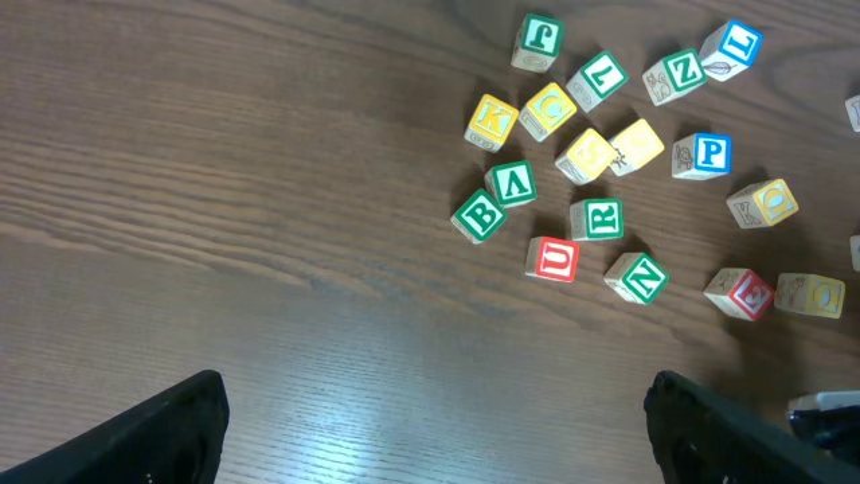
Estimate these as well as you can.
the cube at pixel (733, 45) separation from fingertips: 0.398 metres
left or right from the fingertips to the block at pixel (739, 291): Right
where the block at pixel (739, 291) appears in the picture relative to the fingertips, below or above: Above
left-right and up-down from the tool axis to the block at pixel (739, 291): 0.238 metres to the right, 0.109 metres down
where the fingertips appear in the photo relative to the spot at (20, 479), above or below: Above
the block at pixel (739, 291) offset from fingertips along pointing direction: 0.215 metres
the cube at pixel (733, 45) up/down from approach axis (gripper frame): 0.062 metres up
